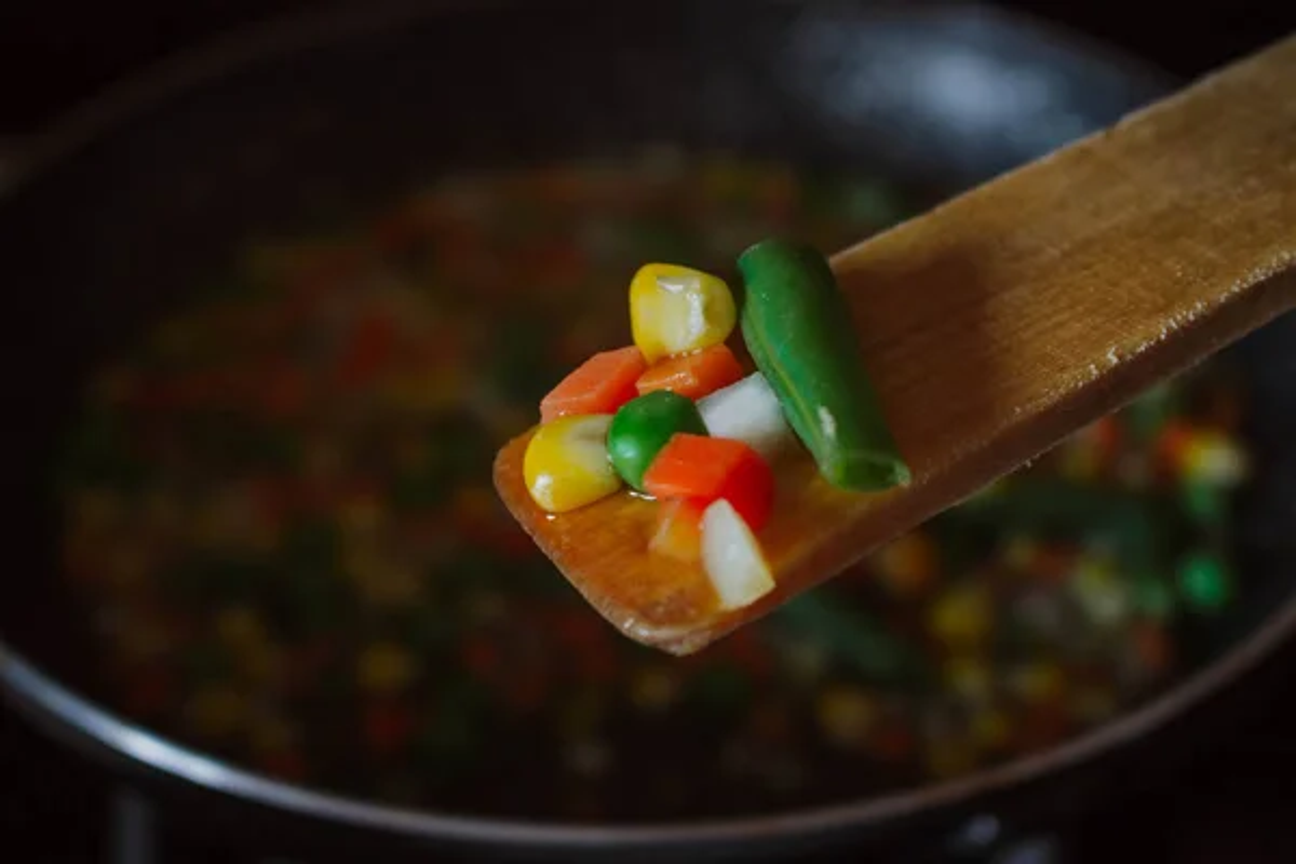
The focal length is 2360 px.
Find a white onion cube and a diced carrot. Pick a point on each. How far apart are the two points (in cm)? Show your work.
White onion cube: at (733, 558), depth ≈ 20.5 cm
Diced carrot: at (713, 476), depth ≈ 20.9 cm
Difference across the image ≈ 0.7 cm
Depth difference = 20.9 - 20.5 = 0.4 cm
Straight-line distance = sqrt(difference across the image^2 + depth difference^2) = sqrt(0.7^2 + 0.4^2) = 0.8 cm
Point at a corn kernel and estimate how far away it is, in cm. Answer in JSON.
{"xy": [679, 309], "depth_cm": 22.2}
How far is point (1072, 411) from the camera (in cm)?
22.2
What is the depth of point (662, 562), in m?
0.208
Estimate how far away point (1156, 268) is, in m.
0.231
